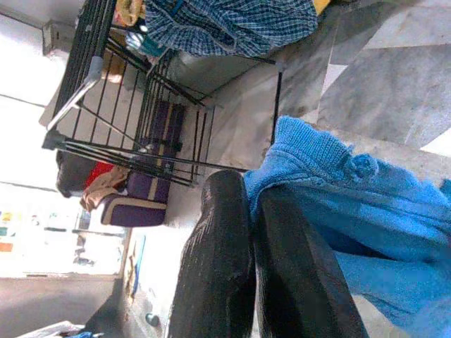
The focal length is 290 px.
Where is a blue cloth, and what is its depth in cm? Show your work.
Location: (213, 27)
Edge pixels: (148, 28), (316, 28)
Apparent span = 316 - 148 = 168 px
True span ≈ 47.1 cm
Depth = focal length · true span / apparent span = 290 · 47.1 / 168 = 81.3 cm
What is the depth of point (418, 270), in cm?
10.8
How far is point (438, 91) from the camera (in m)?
0.757
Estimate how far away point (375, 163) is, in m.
0.086
